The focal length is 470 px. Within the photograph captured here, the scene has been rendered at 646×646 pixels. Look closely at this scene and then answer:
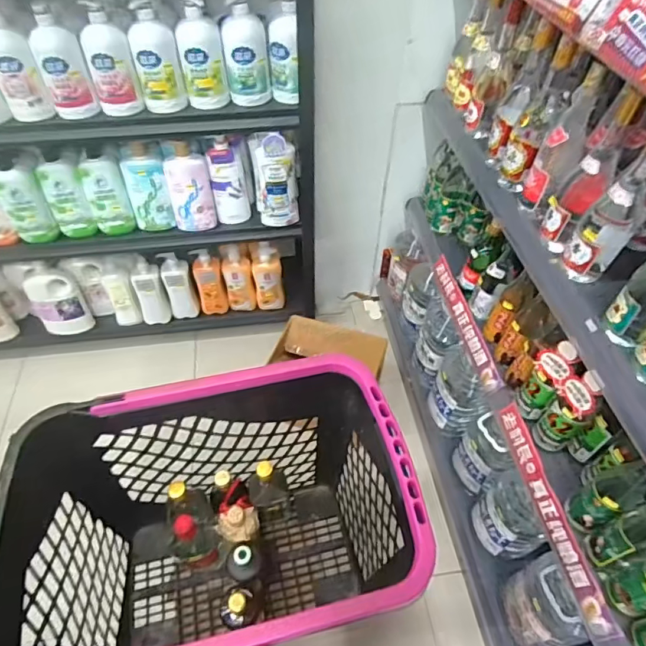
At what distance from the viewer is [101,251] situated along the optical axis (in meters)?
1.407

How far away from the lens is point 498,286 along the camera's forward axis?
107.7cm

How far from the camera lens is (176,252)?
146.4cm

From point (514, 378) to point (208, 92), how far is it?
92.5 centimetres

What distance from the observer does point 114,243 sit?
1386 millimetres

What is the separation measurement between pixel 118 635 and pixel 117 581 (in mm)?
91

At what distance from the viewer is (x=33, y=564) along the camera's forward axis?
2.211ft

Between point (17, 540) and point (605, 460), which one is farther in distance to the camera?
point (605, 460)

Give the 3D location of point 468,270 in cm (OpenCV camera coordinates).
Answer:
(35.9, -12.9, 115.8)

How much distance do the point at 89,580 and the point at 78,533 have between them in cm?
8.9

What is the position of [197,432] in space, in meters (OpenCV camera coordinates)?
(-0.225, 0.196, 0.843)

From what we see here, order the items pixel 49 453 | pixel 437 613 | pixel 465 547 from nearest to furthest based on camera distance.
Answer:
pixel 49 453
pixel 465 547
pixel 437 613

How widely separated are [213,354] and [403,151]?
2.773ft

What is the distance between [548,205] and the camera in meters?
0.797

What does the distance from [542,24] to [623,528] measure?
0.845 meters

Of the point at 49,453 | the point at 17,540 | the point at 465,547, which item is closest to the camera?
the point at 17,540

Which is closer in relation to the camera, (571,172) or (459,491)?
(571,172)

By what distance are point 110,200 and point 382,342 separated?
85.0 cm

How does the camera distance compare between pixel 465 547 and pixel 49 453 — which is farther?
pixel 465 547

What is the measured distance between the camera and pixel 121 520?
98.8cm

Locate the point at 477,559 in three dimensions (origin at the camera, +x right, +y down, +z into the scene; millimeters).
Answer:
(380, 581, 1166)

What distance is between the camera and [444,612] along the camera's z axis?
1.339 metres

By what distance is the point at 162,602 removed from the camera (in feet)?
3.175
